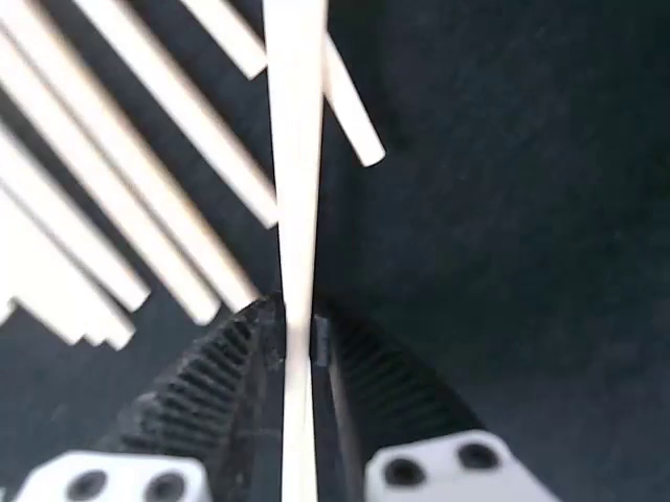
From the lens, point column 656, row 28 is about 90 millimeters away.
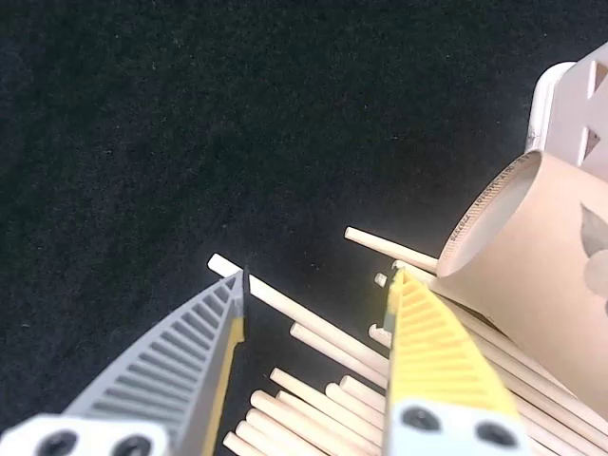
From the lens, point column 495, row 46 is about 188 millimeters away.
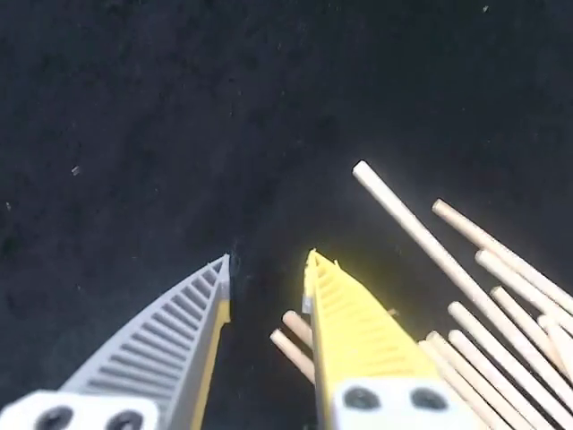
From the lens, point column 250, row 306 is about 157 millimeters away.
